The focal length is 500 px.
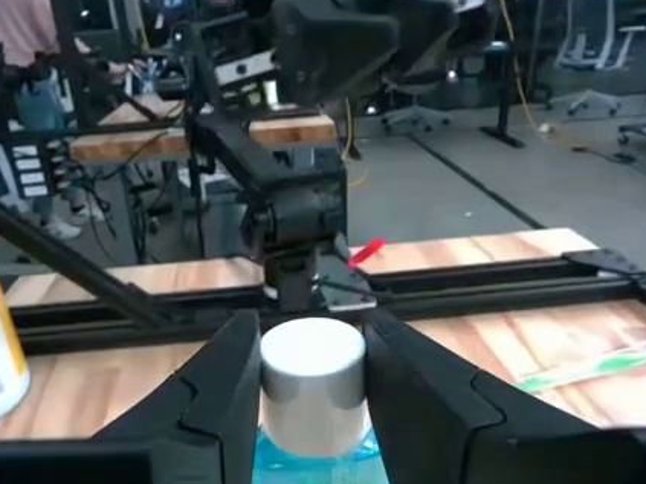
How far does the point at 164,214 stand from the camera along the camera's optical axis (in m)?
2.770

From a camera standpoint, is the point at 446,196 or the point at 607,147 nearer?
the point at 446,196

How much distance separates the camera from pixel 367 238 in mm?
2585

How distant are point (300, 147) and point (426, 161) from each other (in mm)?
2539

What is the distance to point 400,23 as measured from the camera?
271 mm

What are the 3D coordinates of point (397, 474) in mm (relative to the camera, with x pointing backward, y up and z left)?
(-89, -41, -13)

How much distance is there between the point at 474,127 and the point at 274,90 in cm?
473.7

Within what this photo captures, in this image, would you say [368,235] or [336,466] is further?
[368,235]

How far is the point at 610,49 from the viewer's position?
4.618 m

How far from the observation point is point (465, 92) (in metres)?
4.746

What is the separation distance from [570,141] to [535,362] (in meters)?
4.162

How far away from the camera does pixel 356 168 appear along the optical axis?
3.765 meters

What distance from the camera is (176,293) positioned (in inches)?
21.24

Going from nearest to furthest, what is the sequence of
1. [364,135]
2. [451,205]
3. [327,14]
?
[327,14]
[451,205]
[364,135]

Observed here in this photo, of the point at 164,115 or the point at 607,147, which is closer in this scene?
the point at 164,115

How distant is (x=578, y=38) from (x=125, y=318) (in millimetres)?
5241

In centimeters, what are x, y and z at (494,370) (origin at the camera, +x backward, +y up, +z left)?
(-45.0, -11.3, -14.8)

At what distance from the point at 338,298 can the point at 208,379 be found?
44.3cm

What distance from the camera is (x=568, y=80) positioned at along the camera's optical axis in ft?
15.958

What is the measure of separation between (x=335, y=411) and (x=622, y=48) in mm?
5388

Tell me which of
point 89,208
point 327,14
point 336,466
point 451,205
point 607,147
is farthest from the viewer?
point 607,147

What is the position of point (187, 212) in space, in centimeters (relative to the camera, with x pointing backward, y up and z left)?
(-273.8, 16.4, 76.8)

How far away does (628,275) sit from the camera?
553 mm
